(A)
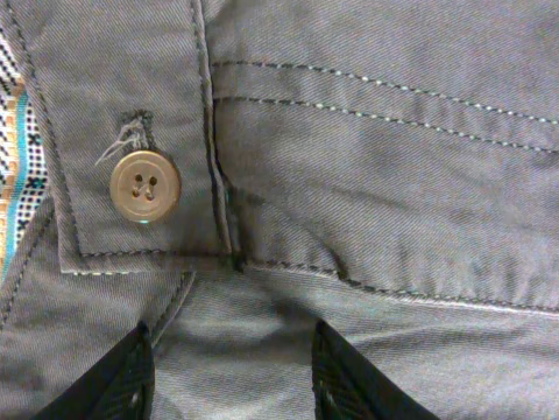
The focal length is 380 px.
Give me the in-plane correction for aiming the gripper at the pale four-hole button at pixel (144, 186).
2.1 centimetres left and 3.7 centimetres up, roughly.
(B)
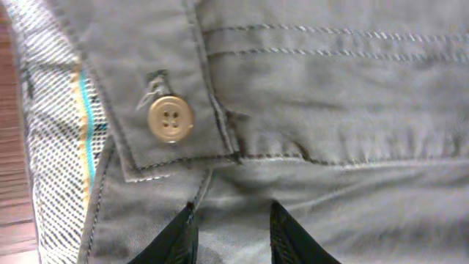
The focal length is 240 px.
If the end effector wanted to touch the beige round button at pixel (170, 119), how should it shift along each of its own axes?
Should be 2.4 centimetres left, 3.6 centimetres up and 1.4 centimetres forward.
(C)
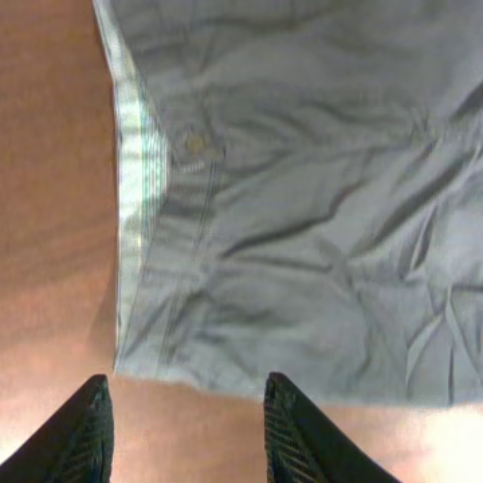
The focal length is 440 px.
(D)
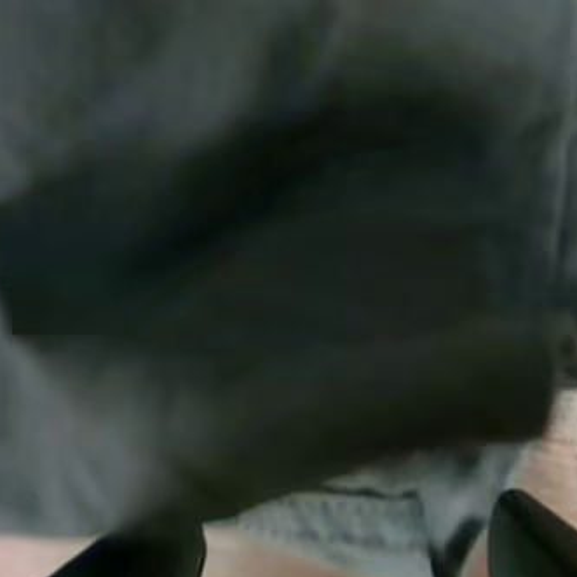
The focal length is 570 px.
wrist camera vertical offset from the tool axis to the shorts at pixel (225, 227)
4.3 centimetres up in the wrist view.
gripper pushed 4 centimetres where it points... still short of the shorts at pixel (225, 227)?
no
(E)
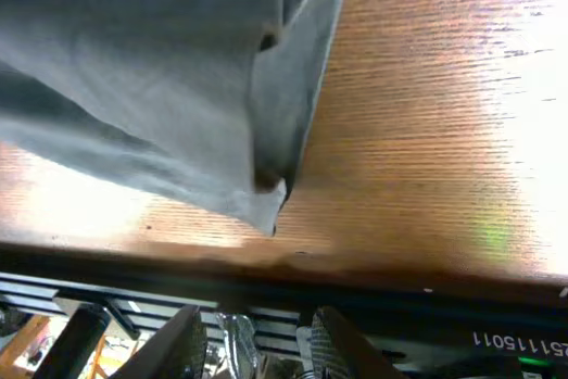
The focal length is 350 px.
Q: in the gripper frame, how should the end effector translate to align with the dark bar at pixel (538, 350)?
11.6 centimetres right and 4.7 centimetres down.
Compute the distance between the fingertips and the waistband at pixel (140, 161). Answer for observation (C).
Distance is 29.7 centimetres.
